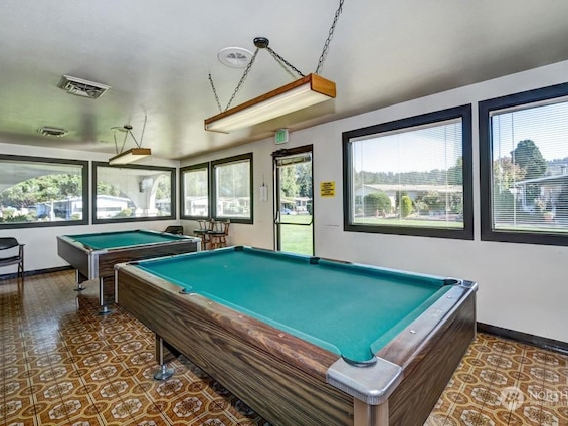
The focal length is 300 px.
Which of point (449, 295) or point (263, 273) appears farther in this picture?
point (263, 273)

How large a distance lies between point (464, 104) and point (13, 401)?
4.43m

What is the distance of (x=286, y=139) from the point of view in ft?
15.5

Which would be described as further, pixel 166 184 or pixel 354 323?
pixel 166 184

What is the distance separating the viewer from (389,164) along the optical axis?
3.71 meters

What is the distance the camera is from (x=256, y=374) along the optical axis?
113 cm

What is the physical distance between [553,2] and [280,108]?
171cm

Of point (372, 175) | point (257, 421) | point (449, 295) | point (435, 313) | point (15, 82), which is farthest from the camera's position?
point (372, 175)

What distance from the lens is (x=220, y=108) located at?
351 cm

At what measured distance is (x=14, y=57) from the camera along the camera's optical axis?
7.76 feet

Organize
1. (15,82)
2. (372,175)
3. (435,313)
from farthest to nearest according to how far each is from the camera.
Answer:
1. (372,175)
2. (15,82)
3. (435,313)

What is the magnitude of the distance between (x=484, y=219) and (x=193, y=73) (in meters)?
3.05

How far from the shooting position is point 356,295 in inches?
63.8

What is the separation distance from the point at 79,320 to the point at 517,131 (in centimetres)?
496

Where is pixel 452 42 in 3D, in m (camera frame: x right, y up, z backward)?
(1.24, 1.24, -2.14)

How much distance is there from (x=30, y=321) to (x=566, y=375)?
16.8 ft

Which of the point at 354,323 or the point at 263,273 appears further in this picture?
the point at 263,273

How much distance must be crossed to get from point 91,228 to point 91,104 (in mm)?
3673

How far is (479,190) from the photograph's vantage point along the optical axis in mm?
2903

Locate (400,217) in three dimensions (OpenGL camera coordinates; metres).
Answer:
(1.43, -0.06, -3.61)

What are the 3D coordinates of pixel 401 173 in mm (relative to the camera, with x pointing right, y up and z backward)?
(1441, 483, -3601)

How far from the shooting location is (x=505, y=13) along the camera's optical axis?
1790 mm

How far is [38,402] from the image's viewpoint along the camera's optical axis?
206cm
